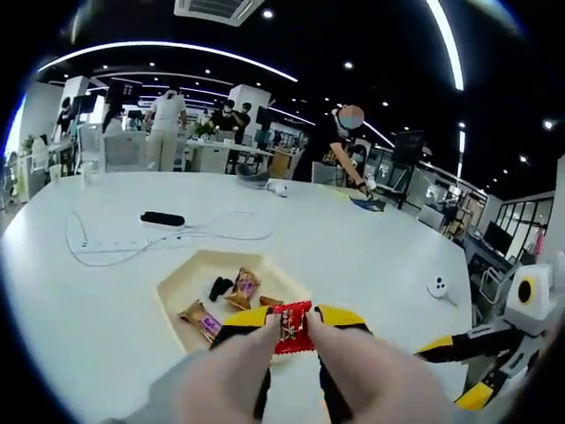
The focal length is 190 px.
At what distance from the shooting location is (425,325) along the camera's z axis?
26.3 centimetres

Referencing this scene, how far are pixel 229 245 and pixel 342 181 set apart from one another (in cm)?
148.0

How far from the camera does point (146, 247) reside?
27.8 cm

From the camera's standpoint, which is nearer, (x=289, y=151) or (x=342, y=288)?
(x=342, y=288)

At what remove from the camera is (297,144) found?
5830 millimetres

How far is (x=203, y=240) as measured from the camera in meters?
0.365

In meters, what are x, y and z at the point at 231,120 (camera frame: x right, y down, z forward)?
(-1.228, -2.080, 3.472)

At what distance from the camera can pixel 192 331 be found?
167 mm

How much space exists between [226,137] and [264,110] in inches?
37.25

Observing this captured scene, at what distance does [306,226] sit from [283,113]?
619.4 cm

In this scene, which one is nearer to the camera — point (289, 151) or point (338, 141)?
point (338, 141)

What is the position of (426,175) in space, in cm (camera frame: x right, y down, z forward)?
(444.1, -138.0, 472.7)

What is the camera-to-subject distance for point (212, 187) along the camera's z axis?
68.3cm

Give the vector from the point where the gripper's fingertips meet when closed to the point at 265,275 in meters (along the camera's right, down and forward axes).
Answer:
(-0.039, 0.048, 0.185)

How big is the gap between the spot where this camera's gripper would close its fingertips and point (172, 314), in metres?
0.162

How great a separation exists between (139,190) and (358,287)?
0.710 m

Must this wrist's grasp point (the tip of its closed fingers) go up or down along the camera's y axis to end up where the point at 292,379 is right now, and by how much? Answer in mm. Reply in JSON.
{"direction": "down", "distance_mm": 136}

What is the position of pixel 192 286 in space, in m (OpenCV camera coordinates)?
(-0.143, 0.102, 0.238)

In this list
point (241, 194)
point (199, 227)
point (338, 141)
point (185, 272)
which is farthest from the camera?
point (338, 141)

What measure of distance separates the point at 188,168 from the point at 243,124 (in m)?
1.604

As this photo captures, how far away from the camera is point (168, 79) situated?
352.2 cm

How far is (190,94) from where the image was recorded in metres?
4.573

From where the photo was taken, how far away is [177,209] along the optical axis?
1.465 ft

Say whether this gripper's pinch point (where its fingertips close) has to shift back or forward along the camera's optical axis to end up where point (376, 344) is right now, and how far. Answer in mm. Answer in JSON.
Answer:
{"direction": "back", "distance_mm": 71}

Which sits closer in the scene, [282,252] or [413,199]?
[282,252]

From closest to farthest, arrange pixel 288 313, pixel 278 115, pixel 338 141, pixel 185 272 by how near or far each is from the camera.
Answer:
pixel 288 313 < pixel 185 272 < pixel 338 141 < pixel 278 115

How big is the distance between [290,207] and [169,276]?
0.540 metres
